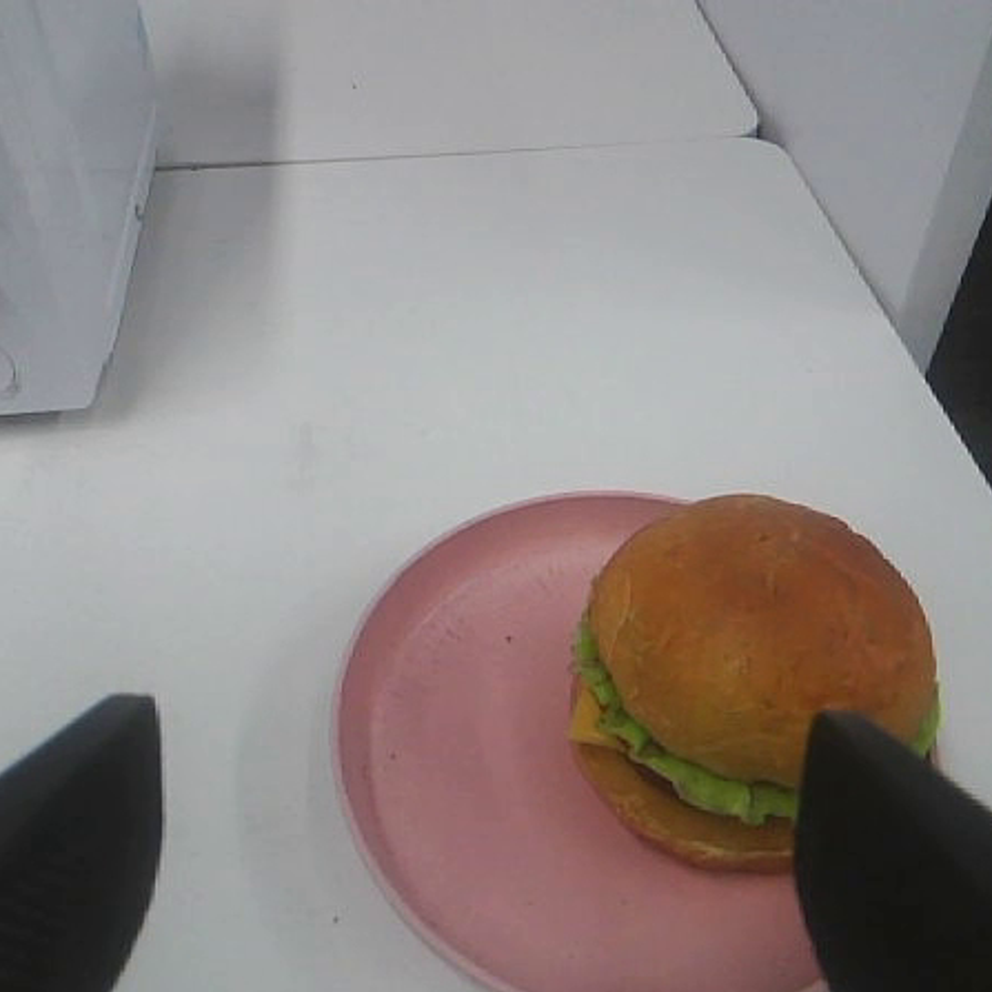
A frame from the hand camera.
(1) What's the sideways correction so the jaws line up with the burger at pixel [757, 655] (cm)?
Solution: That's 8.0 cm to the right.
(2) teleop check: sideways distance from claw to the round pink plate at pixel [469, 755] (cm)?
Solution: Best guess: 0.4 cm to the left.
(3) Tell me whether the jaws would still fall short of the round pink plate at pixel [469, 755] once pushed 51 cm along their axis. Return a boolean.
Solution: false
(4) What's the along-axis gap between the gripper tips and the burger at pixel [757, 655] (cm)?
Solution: It's 18.1 cm.
